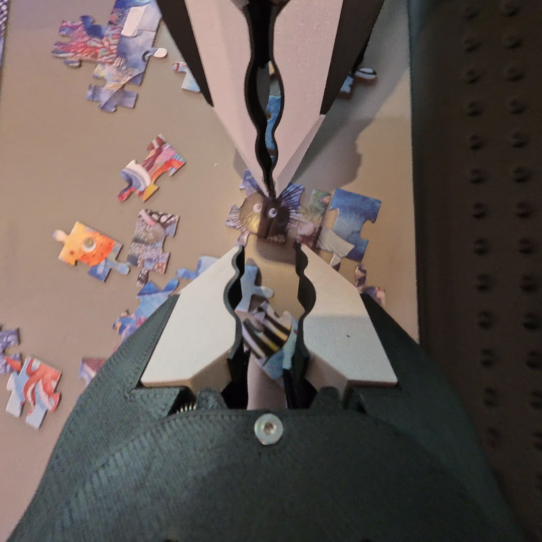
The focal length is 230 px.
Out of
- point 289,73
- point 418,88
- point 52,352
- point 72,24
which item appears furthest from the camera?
point 72,24

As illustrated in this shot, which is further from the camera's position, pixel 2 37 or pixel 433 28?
pixel 2 37

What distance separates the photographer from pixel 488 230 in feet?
0.45

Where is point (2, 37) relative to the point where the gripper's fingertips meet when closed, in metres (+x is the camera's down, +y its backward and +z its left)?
(-0.202, -0.060, 0.250)

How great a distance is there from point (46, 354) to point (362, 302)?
243mm

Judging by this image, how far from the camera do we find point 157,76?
0.628 feet

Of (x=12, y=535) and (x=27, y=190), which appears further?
(x=27, y=190)

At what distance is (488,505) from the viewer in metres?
0.04

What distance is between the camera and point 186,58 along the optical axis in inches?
4.15

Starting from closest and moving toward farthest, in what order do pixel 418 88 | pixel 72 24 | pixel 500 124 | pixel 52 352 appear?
1. pixel 500 124
2. pixel 418 88
3. pixel 52 352
4. pixel 72 24

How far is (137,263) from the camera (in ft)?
0.59

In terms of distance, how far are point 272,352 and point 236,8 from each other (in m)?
0.18

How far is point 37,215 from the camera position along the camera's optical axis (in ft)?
0.64

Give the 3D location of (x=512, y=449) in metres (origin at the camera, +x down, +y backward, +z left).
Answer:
(0.099, -0.126, -0.133)

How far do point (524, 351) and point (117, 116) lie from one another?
332 millimetres

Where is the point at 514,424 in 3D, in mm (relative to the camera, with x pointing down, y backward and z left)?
(86, -126, -135)

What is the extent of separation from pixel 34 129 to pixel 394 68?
303 millimetres

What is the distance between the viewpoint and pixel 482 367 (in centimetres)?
13.1

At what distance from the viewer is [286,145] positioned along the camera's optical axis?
4.93 inches

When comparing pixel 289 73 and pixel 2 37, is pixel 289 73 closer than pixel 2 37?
Yes

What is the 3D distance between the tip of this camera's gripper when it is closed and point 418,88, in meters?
0.15

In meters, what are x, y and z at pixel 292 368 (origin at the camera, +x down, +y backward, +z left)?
(0.069, -0.161, -0.015)

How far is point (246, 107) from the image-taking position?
11.6 centimetres

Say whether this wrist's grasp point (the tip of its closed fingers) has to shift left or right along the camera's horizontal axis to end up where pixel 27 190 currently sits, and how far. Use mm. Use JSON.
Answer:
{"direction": "left", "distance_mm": 211}

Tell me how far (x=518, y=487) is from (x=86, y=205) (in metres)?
0.34

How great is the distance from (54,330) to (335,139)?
268mm

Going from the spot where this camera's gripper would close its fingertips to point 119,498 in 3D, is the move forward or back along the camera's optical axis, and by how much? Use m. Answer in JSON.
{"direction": "back", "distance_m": 0.112}
